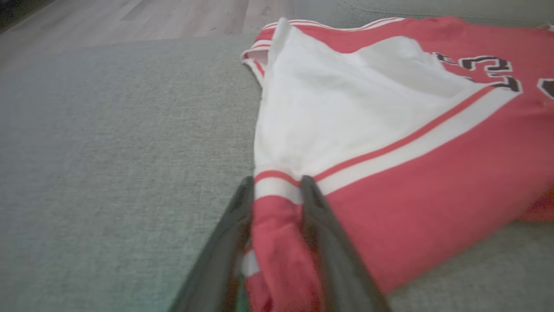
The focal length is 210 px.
The estimated depth of the garment at (411, 173) from the camera is 10.0 cm.
Of the point at (360, 13) and the point at (141, 86), the more distant from the viewpoint is the point at (360, 13).
Going straight from the point at (46, 226) to the garment at (411, 173) covers 17.7 cm.
Along the camera's viewing axis, the point at (66, 73) is 18.2 cm out.
Between the point at (360, 13) and the point at (256, 264), the distance is 44.7 cm.
Measured from the camera, the closer of the point at (46, 226) and the point at (395, 76) is the point at (46, 226).
